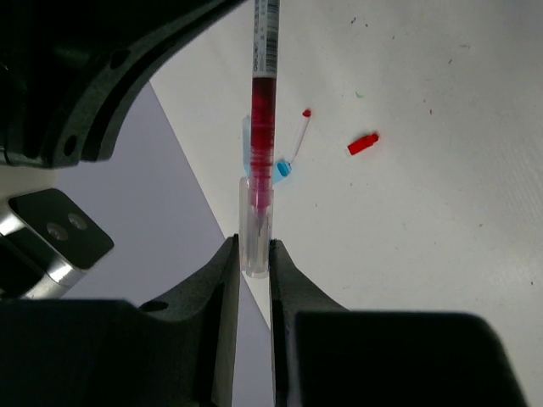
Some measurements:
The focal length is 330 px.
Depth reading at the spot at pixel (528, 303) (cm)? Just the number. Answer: 28.0
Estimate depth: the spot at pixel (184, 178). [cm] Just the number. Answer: 73.9
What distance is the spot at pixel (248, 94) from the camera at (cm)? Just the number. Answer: 48.4
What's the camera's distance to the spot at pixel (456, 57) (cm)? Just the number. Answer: 25.6
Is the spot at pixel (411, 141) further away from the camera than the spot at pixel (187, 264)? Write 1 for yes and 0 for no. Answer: 0
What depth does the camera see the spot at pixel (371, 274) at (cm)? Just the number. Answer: 41.9
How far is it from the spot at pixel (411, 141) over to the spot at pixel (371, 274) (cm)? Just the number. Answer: 18.2
